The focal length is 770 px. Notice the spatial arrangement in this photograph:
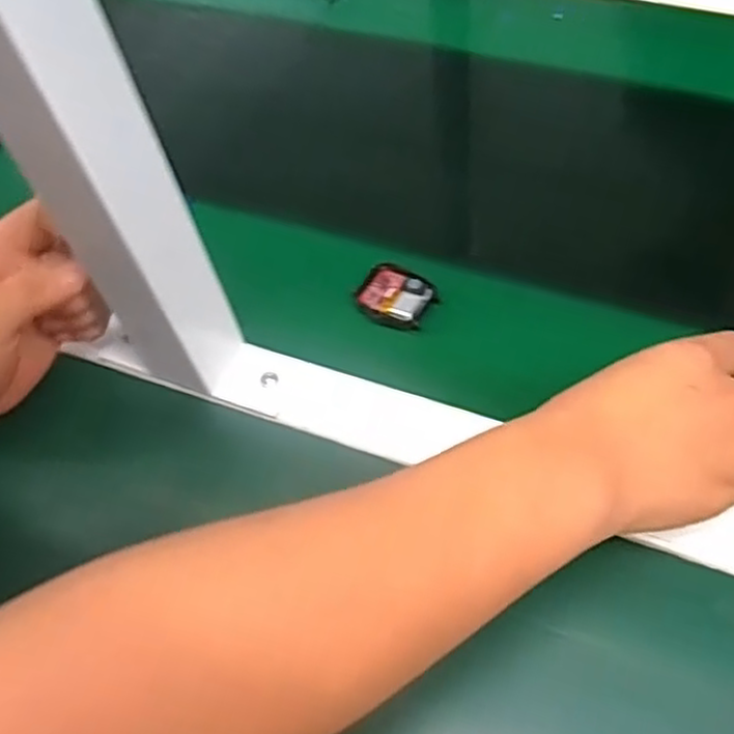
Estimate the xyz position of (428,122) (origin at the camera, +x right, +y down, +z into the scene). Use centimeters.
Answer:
(6.3, -24.3, 75.8)

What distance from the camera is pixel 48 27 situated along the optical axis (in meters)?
0.266

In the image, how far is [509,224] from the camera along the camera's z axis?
0.908 m

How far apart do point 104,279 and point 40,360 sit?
0.094m

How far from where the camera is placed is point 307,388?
0.441 m

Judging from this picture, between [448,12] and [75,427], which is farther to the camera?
[448,12]

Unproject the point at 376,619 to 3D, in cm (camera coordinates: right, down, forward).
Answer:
(0.4, 8.1, 25.0)

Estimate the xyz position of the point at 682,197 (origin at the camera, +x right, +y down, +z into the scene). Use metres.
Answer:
(0.399, -0.214, 0.942)

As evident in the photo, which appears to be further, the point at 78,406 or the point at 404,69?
the point at 404,69

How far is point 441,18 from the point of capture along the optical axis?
2.200 feet

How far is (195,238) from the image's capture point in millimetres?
380

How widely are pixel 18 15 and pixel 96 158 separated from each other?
6.2cm

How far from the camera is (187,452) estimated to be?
46.2 cm

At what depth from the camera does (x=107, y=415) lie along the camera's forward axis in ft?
1.505

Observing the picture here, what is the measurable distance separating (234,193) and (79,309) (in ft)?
1.104

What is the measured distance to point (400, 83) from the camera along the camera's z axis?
71.6 cm

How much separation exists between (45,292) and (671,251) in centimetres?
82.6

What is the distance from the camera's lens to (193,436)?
462 mm

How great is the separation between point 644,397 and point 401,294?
0.184 meters

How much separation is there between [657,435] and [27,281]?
11.78 inches
